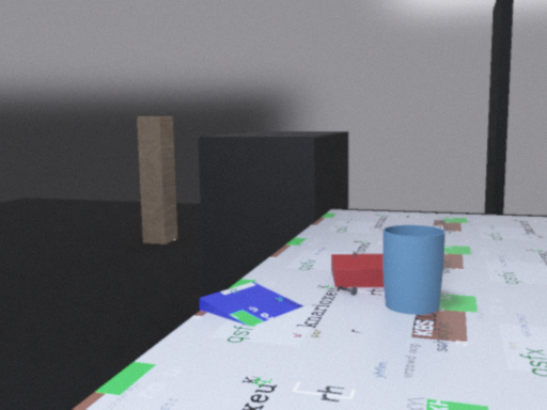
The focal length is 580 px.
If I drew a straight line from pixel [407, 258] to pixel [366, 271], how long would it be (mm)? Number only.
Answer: 131
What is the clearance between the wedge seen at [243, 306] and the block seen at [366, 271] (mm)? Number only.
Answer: 92
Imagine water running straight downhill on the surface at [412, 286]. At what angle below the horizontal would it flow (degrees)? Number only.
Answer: 87
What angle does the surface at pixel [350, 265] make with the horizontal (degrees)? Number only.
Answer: 2
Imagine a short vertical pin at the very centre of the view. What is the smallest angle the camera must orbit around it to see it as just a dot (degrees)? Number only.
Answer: 81
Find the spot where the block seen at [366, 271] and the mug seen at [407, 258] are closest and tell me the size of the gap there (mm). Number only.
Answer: 15
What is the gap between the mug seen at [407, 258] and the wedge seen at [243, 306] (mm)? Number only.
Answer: 105
